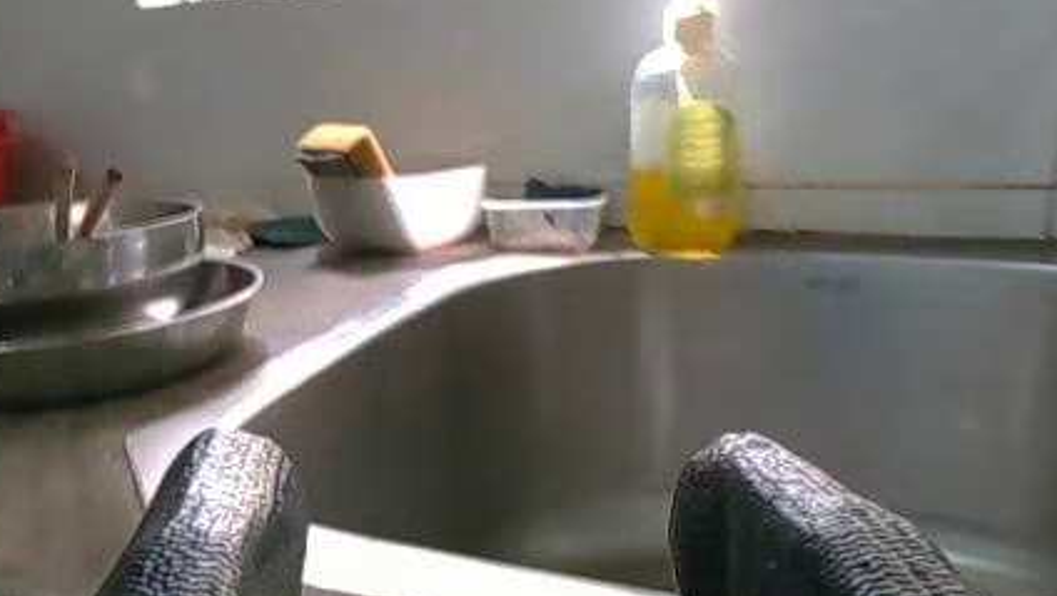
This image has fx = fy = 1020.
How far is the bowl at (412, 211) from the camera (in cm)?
70.7
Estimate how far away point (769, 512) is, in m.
0.08
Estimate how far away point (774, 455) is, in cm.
9.2
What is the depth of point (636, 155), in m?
0.66
